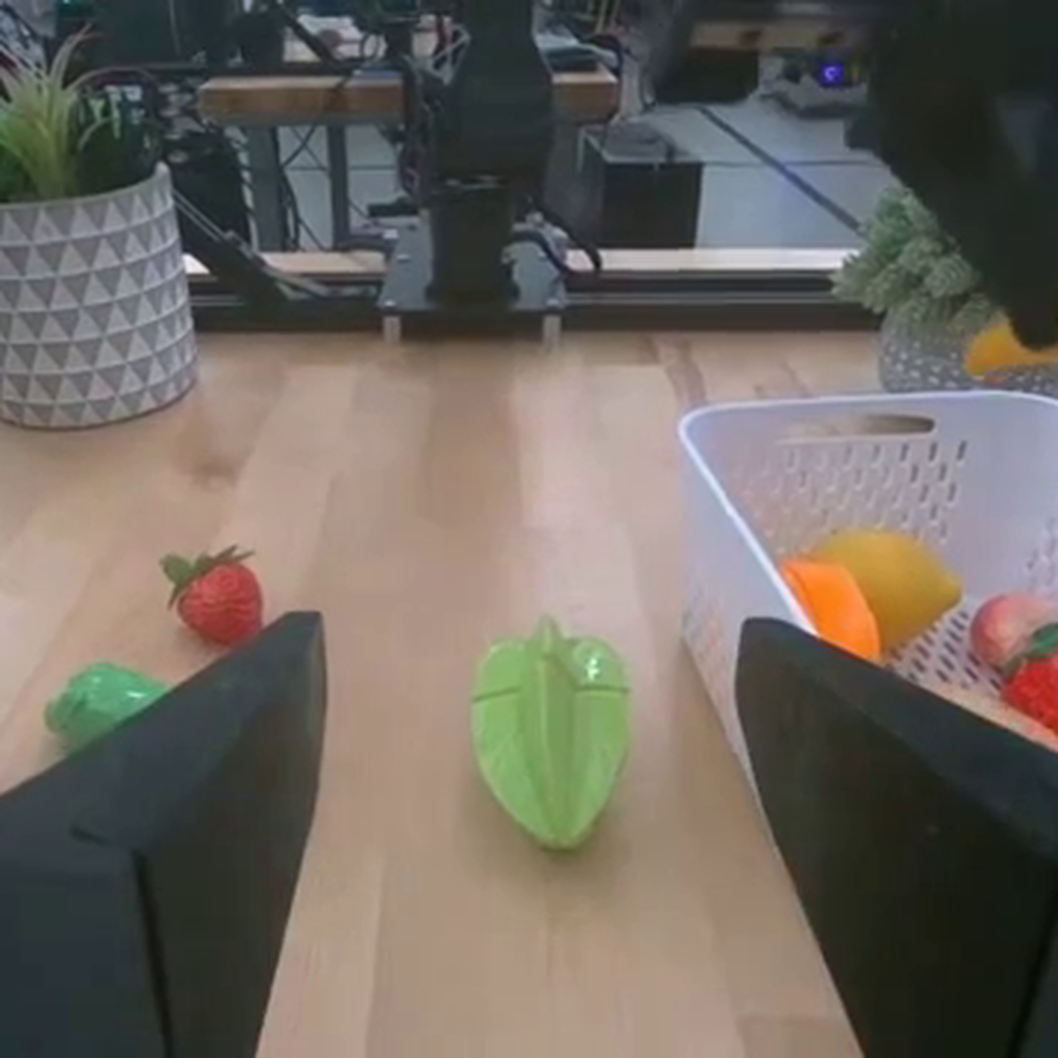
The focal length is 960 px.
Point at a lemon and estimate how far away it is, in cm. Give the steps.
Location: (909, 586)
Edge pixels: (852, 529), (928, 623)
Apparent size = √((928 − 852)² + (623 − 529)²) = 121 px
Actual size ≈ 4.1 cm
Distance = focal length × actual size / apparent size = 960 × 4.1 / 121 = 32.5 cm
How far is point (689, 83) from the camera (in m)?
0.243
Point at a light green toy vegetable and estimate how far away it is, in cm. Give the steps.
Location: (551, 730)
Edge pixels: (474, 733), (627, 733)
Apparent size = 627 − 474 = 153 px
Actual size ≈ 4.6 cm
Distance = focal length × actual size / apparent size = 960 × 4.6 / 153 = 28.9 cm
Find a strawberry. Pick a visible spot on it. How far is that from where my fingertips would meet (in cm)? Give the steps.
Where the fingertips would meet: at (533, 684), depth ≈ 10.9 cm
Strawberry: at (218, 589), depth ≈ 36.2 cm
Ahead = object depth − fingertip depth = 36.2 − 10.9 = 25.3 cm
Right of the fingertips ≈ -9.5 cm
Down from the fingertips ≈ 0.7 cm
Total distance = √(ahead² + right² + down²) = √(25.3² + (-9.5)² + 0.7²) = 27.0 cm
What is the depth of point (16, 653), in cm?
37.0
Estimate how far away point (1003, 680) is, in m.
0.314
